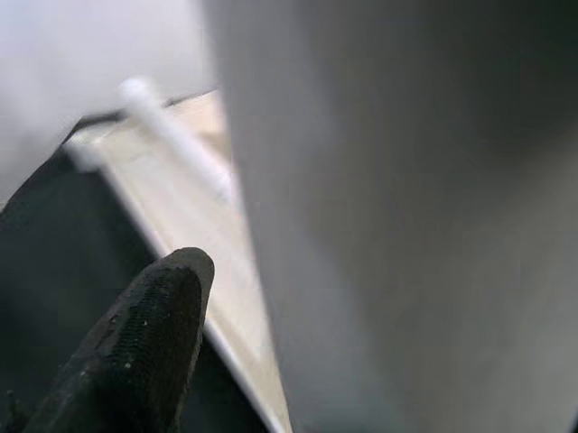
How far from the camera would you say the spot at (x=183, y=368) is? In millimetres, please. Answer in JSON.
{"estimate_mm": 74}

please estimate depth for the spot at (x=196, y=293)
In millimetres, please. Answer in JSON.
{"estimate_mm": 87}

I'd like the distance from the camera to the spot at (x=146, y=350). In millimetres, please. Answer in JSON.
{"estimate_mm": 65}

